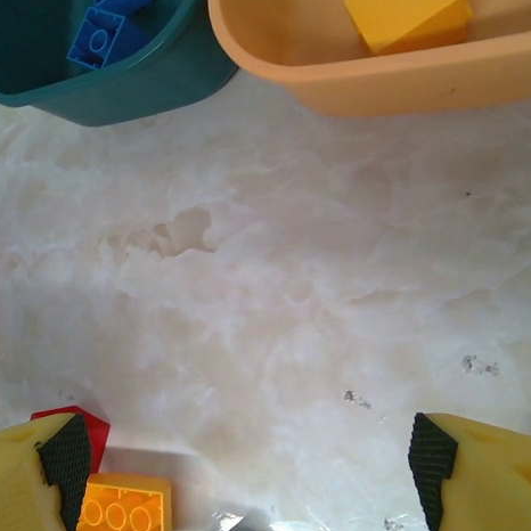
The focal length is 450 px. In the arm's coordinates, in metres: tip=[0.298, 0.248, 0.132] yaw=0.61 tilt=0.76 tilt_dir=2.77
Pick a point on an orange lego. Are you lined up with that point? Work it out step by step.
Orange lego: pixel (123, 504)
Where the gripper would land if lowered straight down: (377, 384)
Gap right in the picture: about -0.125 m
Gap up in the picture: about -0.063 m
Picture right, in the arm's axes = (cos(yaw), sin(yaw)) = (cos(0.61), sin(0.61)) = (0.820, 0.573)
Picture up, in the arm's axes = (-sin(yaw), cos(yaw)) = (-0.573, 0.820)
Move = gap right * picture right + gap up * picture up = -0.125 * (0.820, 0.573) + (-0.063) * (-0.573, 0.820) = (-0.066, -0.123) m
Goal = tip + move = (0.298, 0.248) + (-0.066, -0.123) = (0.232, 0.125) m
Distance to move = sqrt((-0.066)^2 + (-0.123)^2) = 0.140 m
Lined up (within 0.02 m)? 0.140 >= 0.02, so no
